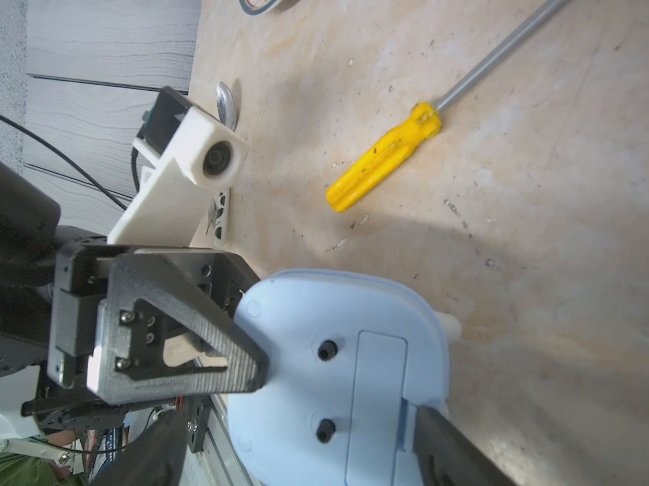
Of the rectangular battery cover at pixel <378, 379> and the spot at <251, 100>, which is a longer way from the camera? -> spot at <251, 100>
What's the range from the camera to the spot at <488, 92> in millimetres? Just the number. -> 125
Which one is less deep in the scene, the spot at <581, 387> or the spot at <9, 106>? -> spot at <581, 387>
